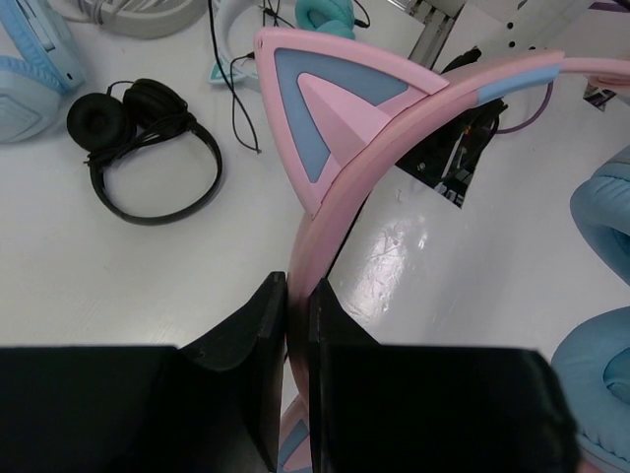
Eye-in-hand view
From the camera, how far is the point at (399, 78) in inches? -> Looks like 4.0 inches.
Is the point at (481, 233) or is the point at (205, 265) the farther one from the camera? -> That would be the point at (481, 233).
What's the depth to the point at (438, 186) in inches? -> Roughly 22.3 inches from the viewpoint.
